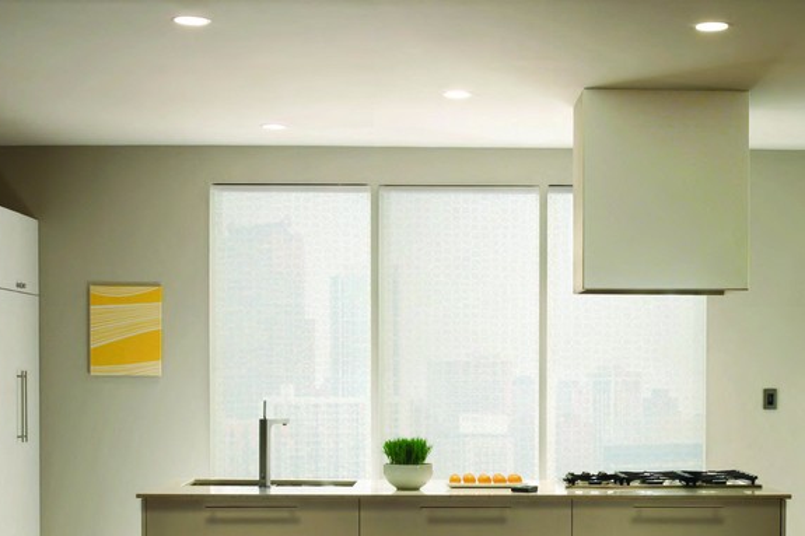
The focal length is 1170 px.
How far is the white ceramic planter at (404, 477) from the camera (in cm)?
482.8
